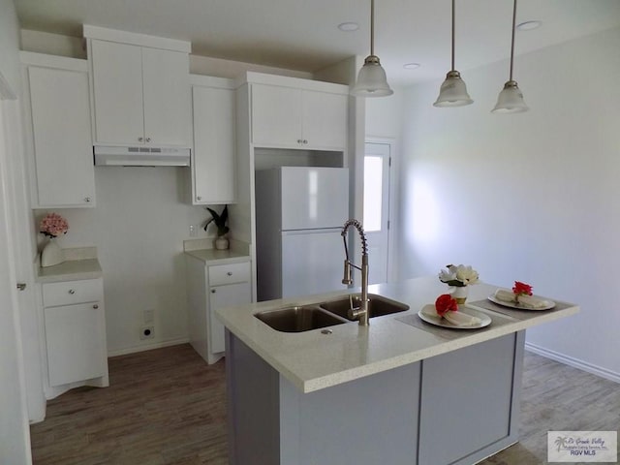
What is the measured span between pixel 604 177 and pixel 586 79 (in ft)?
2.60

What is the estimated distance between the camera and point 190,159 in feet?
11.4

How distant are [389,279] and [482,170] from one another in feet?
6.11

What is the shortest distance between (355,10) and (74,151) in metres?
2.23

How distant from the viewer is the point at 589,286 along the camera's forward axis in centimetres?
339

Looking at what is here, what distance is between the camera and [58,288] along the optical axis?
289 cm

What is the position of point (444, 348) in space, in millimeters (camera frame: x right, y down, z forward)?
(542, 468, 1686)

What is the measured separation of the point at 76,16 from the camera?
9.45ft

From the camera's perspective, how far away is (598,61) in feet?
10.6

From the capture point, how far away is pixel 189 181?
3.60 meters

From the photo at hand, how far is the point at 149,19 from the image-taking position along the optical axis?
2941mm

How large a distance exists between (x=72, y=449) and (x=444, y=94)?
2874 mm

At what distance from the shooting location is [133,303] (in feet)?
12.2

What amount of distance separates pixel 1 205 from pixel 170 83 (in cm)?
181

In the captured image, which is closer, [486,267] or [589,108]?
[589,108]

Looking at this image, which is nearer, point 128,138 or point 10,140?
point 10,140

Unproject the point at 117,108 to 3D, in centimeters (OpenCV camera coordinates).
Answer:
(-145, -93, 315)

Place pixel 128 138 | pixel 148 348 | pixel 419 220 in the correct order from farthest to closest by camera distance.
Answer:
pixel 419 220
pixel 148 348
pixel 128 138

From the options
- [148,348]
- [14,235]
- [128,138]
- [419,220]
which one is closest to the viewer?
[14,235]

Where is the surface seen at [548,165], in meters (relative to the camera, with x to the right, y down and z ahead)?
(2.06, -0.58, 3.61)

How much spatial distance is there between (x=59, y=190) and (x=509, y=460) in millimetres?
3403

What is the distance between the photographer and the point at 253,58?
3.87 metres

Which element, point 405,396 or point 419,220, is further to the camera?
point 419,220
